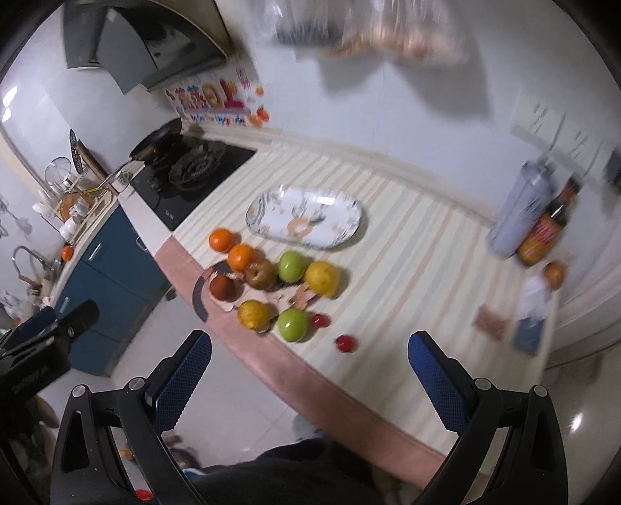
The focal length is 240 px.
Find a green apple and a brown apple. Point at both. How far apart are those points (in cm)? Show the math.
Green apple: at (292, 323), depth ≈ 40.1 cm
Brown apple: at (259, 274), depth ≈ 45.1 cm
Difference across the image ≈ 10.4 cm
Depth difference = 45.1 - 40.1 = 5.0 cm
Distance = √(difference across the image² + depth difference²) = √(10.4² + 5.0²) = 11.5 cm
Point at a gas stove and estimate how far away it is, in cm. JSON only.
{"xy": [193, 167], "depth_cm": 78.8}
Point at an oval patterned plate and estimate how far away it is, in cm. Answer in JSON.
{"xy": [315, 218], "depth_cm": 55.1}
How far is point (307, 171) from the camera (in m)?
0.65
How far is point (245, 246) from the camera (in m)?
0.50
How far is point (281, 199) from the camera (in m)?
0.60
